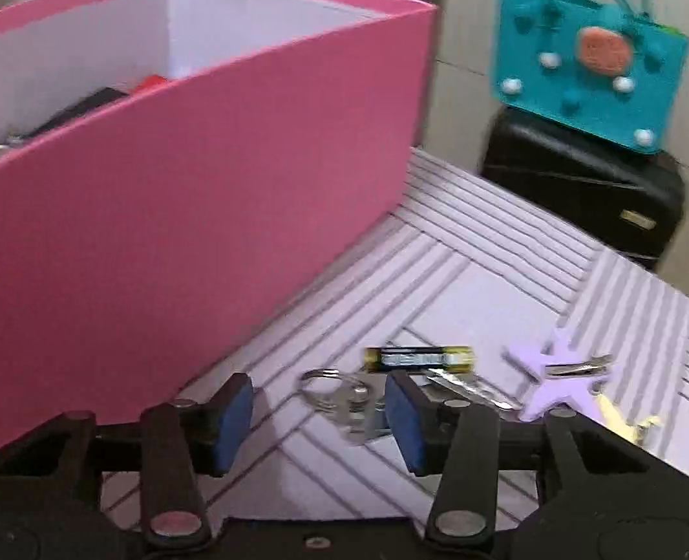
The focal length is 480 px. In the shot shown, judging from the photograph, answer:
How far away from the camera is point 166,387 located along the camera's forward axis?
0.160 m

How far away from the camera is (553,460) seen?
0.239ft

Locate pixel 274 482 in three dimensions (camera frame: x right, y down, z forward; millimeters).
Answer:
(-23, 68, 151)

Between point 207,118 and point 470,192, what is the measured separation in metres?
0.206

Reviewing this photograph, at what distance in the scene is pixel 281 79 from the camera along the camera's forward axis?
132 mm

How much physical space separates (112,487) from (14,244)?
88 mm

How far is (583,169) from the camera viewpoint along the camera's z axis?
2.208ft

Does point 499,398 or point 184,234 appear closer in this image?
point 184,234

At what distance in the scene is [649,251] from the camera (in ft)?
2.200

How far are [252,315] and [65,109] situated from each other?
208 mm

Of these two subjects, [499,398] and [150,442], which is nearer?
[150,442]

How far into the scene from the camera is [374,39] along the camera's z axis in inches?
6.38

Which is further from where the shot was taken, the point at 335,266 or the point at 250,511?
the point at 335,266

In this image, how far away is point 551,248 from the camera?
258 mm

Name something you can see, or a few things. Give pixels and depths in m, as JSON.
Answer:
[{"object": "black-and-gold cylindrical battery", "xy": [421, 358], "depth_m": 0.188}, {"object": "striped lilac cloth", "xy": [516, 254], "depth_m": 0.251}, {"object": "lilac star-shaped hair clip", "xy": [560, 374], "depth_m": 0.188}]

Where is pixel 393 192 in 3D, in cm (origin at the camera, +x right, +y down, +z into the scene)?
(2.6, -4.6, 24.9)

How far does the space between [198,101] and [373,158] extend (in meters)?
0.111

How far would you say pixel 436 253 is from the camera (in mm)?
243
